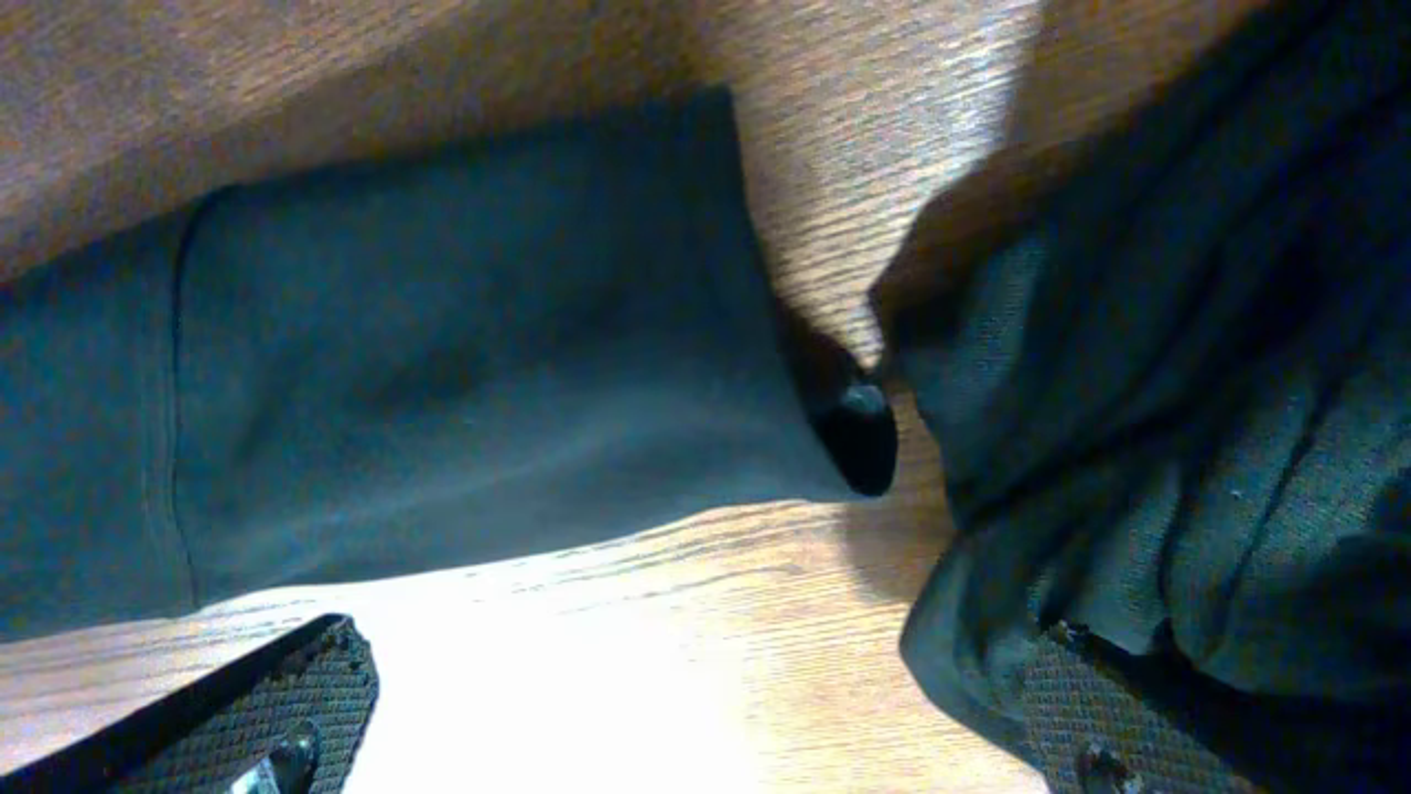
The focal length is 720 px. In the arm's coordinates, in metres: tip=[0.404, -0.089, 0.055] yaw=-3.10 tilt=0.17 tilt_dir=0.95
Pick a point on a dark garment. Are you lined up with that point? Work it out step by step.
Dark garment: at (433, 362)
Where the gripper would land: (726, 445)
Gap right in the picture ≈ -0.055 m
Gap up in the picture ≈ 0.013 m
Picture right, in the arm's axes = (cos(yaw), sin(yaw)) = (cos(-3.10), sin(-3.10)) = (-0.999, -0.042)
Picture up, in the arm's axes = (-sin(yaw), cos(yaw)) = (0.042, -0.999)
Move = gap right × picture right + gap up × picture up = -0.055 × (-0.999, -0.042) + 0.013 × (0.042, -0.999) = (0.055, -0.011) m
Goal = tip + move = (0.404, -0.089) + (0.055, -0.011) = (0.459, -0.100) m
Distance to move = √(0.055² + (-0.011)²) = 0.056 m
Lined up (within 0.02 m)? 0.056 ≥ 0.02, so no
